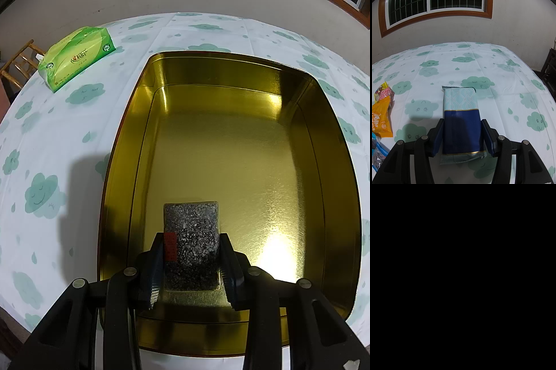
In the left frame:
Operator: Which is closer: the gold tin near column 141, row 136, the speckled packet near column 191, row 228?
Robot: the speckled packet
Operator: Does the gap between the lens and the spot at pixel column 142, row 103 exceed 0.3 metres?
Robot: no
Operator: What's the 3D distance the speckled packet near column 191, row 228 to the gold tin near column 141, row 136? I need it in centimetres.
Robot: 9.2 centimetres
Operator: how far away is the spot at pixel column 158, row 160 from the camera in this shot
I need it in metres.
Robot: 0.155 metres
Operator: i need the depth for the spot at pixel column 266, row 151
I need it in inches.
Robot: 6.0 inches
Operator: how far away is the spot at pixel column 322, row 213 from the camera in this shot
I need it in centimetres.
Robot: 12.8 centimetres
